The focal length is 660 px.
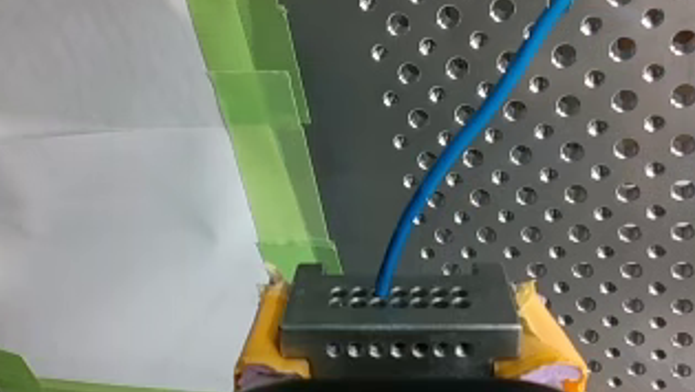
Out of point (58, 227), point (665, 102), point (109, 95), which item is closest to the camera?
point (665, 102)

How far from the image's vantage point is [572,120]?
25.9 centimetres

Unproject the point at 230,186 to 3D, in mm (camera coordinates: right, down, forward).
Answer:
(-59, -5, 339)

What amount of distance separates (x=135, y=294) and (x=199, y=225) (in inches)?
3.54

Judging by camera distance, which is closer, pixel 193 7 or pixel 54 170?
pixel 193 7

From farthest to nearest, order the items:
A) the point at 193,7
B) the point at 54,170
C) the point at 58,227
the point at 58,227, the point at 54,170, the point at 193,7

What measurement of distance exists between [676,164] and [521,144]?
0.196ft

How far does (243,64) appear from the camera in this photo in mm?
296

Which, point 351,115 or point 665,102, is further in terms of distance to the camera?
point 351,115

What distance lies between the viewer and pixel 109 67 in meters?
0.328

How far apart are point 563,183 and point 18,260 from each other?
364 mm

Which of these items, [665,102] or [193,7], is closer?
[665,102]

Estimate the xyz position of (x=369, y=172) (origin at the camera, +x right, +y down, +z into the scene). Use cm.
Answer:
(1.0, -1.1, 30.5)

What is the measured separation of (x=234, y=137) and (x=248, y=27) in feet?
0.187

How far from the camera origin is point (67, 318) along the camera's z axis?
467 mm

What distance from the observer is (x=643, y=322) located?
0.300 metres

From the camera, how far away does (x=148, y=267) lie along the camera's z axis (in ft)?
1.313

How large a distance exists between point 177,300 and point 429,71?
22.6 centimetres

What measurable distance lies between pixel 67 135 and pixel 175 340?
0.146 meters

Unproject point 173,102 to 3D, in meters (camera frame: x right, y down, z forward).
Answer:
(-0.082, -0.044, 0.323)

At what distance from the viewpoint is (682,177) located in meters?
0.256

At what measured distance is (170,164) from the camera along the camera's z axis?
1.136 feet

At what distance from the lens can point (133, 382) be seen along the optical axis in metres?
0.480
